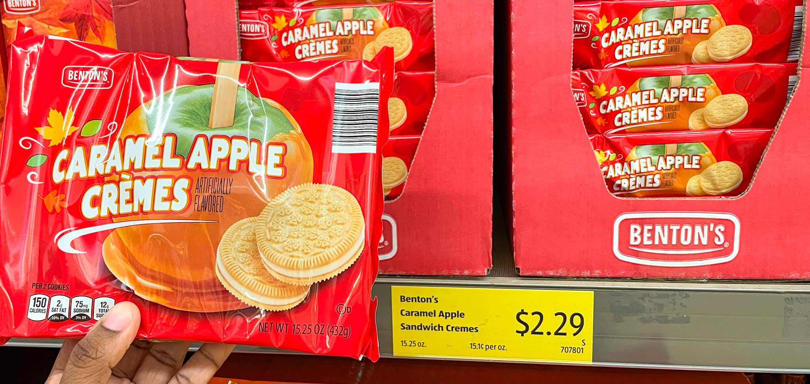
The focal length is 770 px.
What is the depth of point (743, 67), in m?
0.613
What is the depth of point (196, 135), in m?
0.570
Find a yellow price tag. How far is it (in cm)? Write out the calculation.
Location: (493, 323)
Edges: (393, 320), (592, 328)
Apparent span = sqrt((592 - 393)^2 + (328 - 320)^2) = 199 px
True span: about 16.9 cm
Distance = focal length * true span / apparent span = 770 * 16.9 / 199 = 65.4 cm
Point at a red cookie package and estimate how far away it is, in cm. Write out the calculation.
Location: (683, 96)
Edges: (578, 101), (791, 91)
Apparent span = sqrt((791 - 578)^2 + (101 - 91)^2) = 213 px
True span: about 17.5 cm
Distance = focal length * true span / apparent span = 770 * 17.5 / 213 = 63.3 cm
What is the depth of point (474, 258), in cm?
63.6
